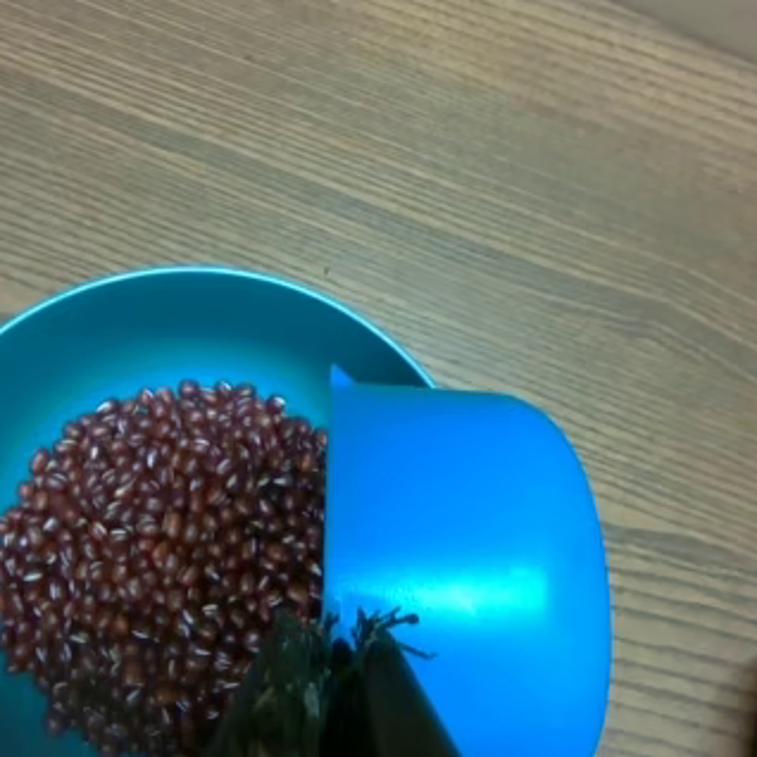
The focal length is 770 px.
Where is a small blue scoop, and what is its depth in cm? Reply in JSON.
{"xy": [460, 503], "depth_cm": 11.4}
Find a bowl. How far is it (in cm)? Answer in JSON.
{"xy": [153, 327], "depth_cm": 24.2}
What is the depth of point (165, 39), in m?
0.350
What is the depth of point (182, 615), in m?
0.236
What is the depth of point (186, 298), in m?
0.230
